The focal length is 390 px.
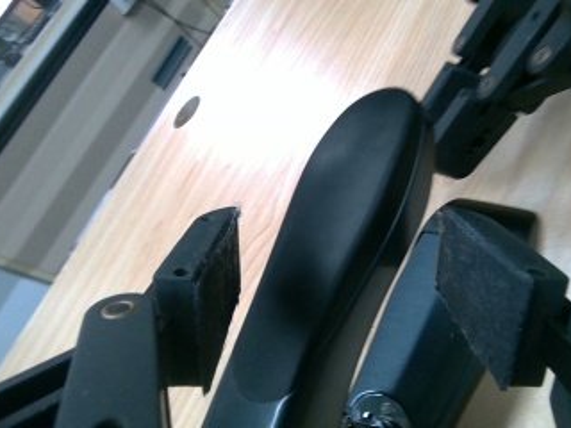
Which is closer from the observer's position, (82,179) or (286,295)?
(286,295)

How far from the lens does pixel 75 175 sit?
139.6 centimetres

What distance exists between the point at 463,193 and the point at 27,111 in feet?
3.665

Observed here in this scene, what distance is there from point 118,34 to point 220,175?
1286 millimetres

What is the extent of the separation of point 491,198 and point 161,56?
1.543 metres

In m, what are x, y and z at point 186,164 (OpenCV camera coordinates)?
(-0.107, -0.053, 0.423)

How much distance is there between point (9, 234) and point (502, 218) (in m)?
1.497

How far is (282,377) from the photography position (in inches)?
3.91

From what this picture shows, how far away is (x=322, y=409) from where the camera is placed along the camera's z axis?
101mm

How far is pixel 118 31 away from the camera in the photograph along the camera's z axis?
4.500ft

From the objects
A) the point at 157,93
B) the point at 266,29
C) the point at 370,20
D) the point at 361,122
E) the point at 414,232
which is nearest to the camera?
the point at 414,232

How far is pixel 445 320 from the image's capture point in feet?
0.510

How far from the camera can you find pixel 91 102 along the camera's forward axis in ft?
4.533

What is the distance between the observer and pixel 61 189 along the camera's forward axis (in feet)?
4.498

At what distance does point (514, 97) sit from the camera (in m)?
0.134

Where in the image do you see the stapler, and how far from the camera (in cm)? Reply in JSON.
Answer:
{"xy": [339, 250], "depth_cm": 10.0}

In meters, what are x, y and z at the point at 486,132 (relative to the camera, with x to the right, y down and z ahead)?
(0.082, -0.033, 0.154)

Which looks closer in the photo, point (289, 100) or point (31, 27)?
point (289, 100)
